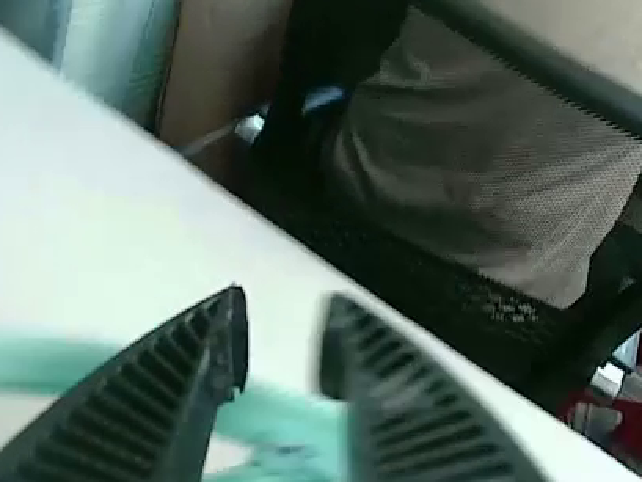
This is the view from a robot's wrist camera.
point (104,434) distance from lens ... 4 inches
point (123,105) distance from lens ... 57 inches
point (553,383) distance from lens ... 32 inches
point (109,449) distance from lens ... 4 inches
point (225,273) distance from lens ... 20 inches
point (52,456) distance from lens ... 3 inches
